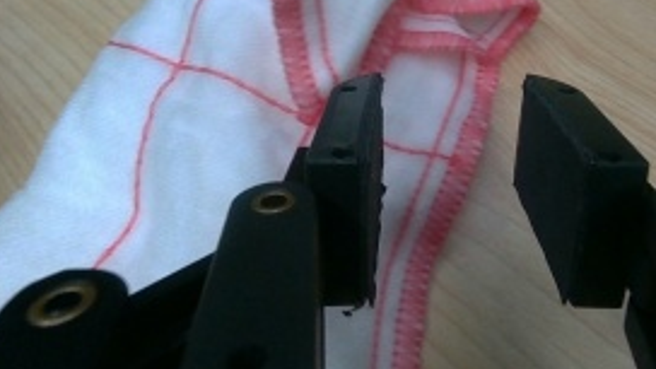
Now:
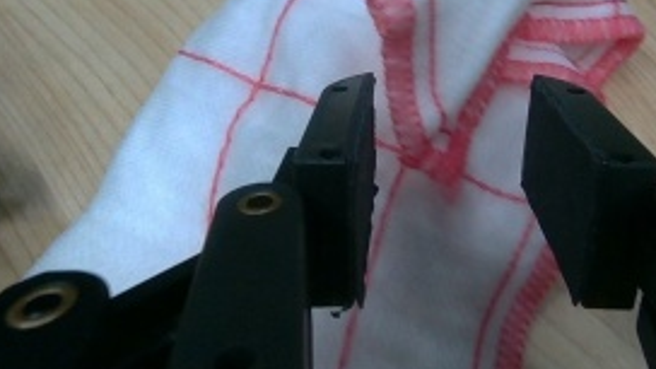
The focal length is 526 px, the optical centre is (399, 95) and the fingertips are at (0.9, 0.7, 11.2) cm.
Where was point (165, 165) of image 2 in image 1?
[93, 141]
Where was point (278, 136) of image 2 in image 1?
[195, 108]
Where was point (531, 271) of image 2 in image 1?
[428, 214]
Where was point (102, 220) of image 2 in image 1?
[36, 194]
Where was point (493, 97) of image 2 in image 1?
[389, 63]
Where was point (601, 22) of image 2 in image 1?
out of view
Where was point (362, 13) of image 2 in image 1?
out of view
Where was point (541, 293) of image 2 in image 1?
[441, 235]
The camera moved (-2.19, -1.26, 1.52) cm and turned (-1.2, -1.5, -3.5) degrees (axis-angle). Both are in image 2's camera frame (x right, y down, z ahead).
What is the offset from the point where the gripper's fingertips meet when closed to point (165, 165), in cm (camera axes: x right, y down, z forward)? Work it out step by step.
Match in image 1: (93, 141)
Lens distortion: small
Corrected for the turn = (93, 141) rotated by (1.2, 1.5, 3.5) degrees = (110, 111)
Parallax in x = 110 − 165 = -55 px
Pixels from centre = 110 − 399 = -289 px
Depth = (focal length × move right − pixels from centre × move ahead) / parallax = (526 × (-2.19) − (-289) × 1.52) / (-55) = (-1151.94 − (-439.28)) / (-55) = -712.66 / (-55) = 13.0 cm
Right of the camera = (x − centre x) × depth / focal length = (165 − 399) × 13.0 / 526 = -5.8 cm
Down from the camera = (y − centre y) × depth / focal length = (165 − 95) × 13.0 / 526 = 1.7 cm
From the fingertips = (right, down, depth) − fingertips = (-5.8, 1.7, 13.0) − (0.9, 0.7, 11.2) = (-6.7, 1.0, 1.8) cm
If I closed now, would that point be between the fingertips? no
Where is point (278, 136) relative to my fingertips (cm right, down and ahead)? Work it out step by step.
Match in image 1: (195, 108)
Lens distortion: small
Corrected for the turn = (195, 108) rotated by (1.2, 1.5, 3.5) degrees = (211, 85)
Parallax in x = 211 − 278 = -67 px
Pixels from centre = 211 − 399 = -188 px
Depth = (focal length × move right − pixels from centre × move ahead) / parallax = (526 × (-2.19) − (-188) × 1.52) / (-67) = (-1151.94 − (-285.76)) / (-67) = -866.18 / (-67) = 12.9 cm
Right of the camera = (x − centre x) × depth / focal length = (278 − 399) × 12.9 / 526 = -3.0 cm
Down from the camera = (y − centre y) × depth / focal length = (136 − 95) × 12.9 / 526 = 1.0 cm
From the fingertips = (right, down, depth) − fingertips = (-3.0, 1.0, 12.9) − (0.9, 0.7, 11.2) = (-3.9, 0.3, 1.7) cm
If I closed now, would that point be between the fingertips? maybe
